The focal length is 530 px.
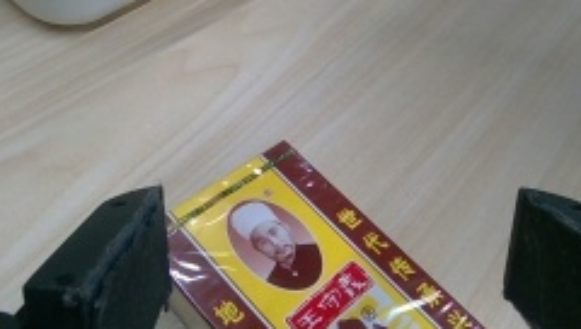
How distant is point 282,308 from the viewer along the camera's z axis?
0.463 feet

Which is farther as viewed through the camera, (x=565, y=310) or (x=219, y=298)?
(x=219, y=298)

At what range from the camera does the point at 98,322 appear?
0.066 meters

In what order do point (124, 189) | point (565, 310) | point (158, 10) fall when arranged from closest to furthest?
point (565, 310), point (124, 189), point (158, 10)

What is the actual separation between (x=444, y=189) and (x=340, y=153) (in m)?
0.043

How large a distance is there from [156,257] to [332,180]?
0.380ft

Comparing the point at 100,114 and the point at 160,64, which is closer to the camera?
the point at 100,114

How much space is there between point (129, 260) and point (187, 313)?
0.075 meters

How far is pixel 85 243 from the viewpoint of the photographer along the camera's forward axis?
0.077 meters

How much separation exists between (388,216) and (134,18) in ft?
0.466

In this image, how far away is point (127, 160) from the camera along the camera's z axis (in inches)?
7.53

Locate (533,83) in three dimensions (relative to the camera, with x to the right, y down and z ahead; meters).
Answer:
(0.118, -0.039, 0.255)

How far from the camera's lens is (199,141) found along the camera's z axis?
20.2 centimetres

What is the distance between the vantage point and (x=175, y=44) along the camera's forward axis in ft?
0.759

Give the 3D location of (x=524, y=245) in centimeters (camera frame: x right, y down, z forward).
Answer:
(4.1, 1.4, 9.2)

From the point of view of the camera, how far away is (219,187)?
0.162 m

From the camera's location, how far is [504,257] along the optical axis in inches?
7.57

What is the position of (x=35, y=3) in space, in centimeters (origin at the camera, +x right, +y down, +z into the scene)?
(-10.1, -6.4, 21.1)

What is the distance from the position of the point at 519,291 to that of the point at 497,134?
149 millimetres

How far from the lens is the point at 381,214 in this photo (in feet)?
0.640

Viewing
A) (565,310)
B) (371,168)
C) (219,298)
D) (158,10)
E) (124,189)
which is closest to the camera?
(565,310)

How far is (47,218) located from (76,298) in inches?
4.74

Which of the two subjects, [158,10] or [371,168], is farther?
[158,10]
